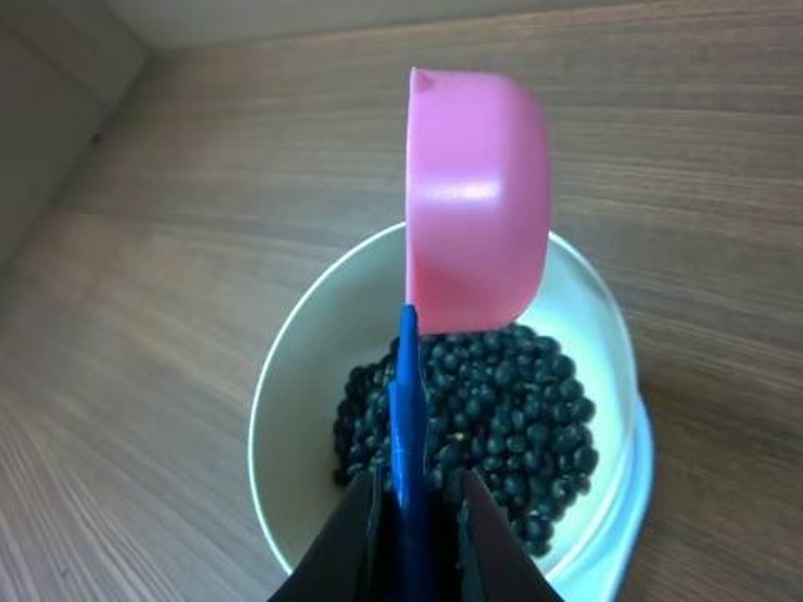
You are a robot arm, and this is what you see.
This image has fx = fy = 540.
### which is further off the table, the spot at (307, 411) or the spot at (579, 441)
spot at (307, 411)

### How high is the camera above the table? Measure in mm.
281

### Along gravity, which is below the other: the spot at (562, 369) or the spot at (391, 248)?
spot at (562, 369)

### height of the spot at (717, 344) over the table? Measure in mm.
0

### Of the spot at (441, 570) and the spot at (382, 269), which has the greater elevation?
spot at (441, 570)

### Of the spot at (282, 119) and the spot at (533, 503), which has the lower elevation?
spot at (282, 119)

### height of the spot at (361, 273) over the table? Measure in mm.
92

